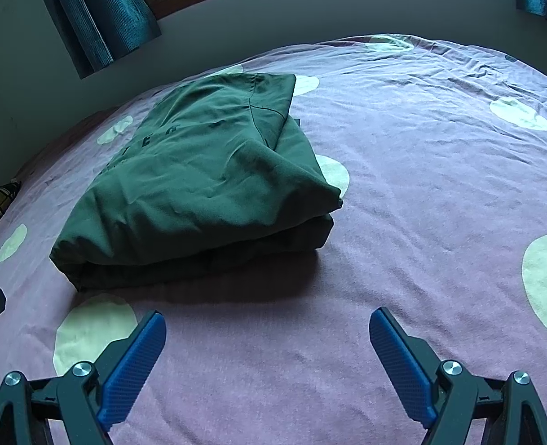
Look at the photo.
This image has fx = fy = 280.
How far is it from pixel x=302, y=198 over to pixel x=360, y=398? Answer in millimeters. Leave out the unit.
134

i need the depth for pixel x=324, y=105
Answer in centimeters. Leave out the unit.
39.4

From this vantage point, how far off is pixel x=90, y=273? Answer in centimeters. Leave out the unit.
25.1

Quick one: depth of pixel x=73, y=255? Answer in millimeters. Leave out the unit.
228

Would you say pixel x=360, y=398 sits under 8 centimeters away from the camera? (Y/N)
N

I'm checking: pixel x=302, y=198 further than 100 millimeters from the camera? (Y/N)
Y

